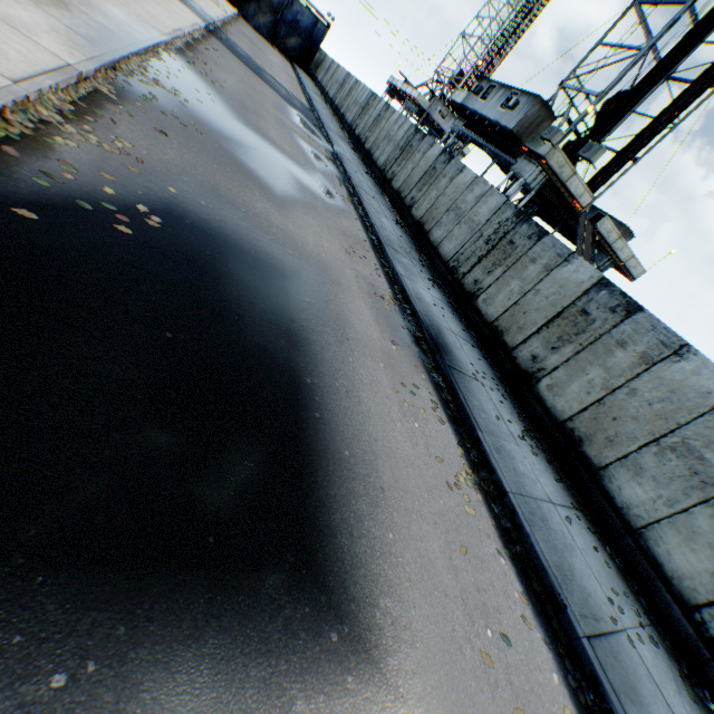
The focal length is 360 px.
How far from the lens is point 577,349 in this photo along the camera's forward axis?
8594 mm

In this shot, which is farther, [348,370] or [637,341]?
[637,341]

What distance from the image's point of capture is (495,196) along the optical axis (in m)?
12.6

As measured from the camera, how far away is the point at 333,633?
9.01ft

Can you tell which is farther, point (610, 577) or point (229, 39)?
point (229, 39)

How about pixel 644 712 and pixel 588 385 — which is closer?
pixel 644 712

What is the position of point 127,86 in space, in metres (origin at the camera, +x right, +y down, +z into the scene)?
(-4.63, -5.47, 7.21)

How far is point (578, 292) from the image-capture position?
906 centimetres

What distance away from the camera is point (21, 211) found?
11.5ft

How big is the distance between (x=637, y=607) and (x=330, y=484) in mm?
6090

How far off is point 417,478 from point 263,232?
5132 millimetres

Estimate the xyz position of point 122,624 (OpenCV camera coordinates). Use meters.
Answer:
(-1.34, 1.52, 2.04)

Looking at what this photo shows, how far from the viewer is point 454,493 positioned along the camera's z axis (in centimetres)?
506

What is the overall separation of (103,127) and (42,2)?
3.91m

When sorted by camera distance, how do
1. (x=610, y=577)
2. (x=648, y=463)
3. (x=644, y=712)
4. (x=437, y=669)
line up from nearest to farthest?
(x=437, y=669), (x=644, y=712), (x=610, y=577), (x=648, y=463)

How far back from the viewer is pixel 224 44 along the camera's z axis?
1988 cm

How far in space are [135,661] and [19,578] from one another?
77 cm

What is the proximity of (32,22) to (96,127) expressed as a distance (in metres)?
2.55

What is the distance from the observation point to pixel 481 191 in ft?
43.8

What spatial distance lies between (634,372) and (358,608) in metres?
7.59

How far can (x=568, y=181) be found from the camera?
19.2 meters

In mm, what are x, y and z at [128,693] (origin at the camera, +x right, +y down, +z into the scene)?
(-1203, 1774, 1883)

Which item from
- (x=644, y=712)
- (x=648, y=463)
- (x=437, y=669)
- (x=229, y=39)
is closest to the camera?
(x=437, y=669)
